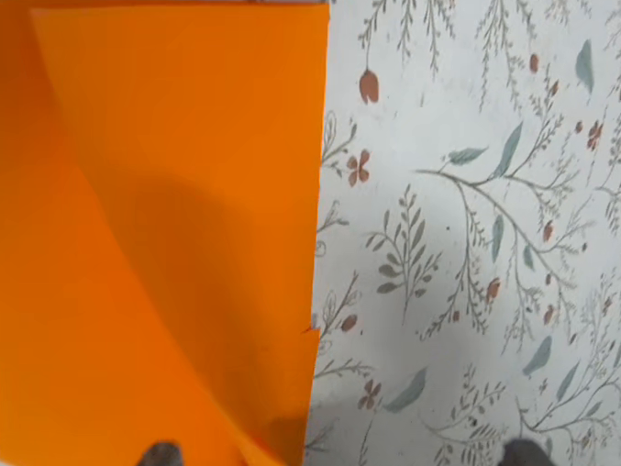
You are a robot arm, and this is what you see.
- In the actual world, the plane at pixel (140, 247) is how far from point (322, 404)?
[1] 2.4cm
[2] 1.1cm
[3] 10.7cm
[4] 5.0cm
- 3
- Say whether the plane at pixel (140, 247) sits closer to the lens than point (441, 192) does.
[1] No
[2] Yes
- 2
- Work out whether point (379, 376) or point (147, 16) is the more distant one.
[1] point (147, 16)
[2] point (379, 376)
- 2
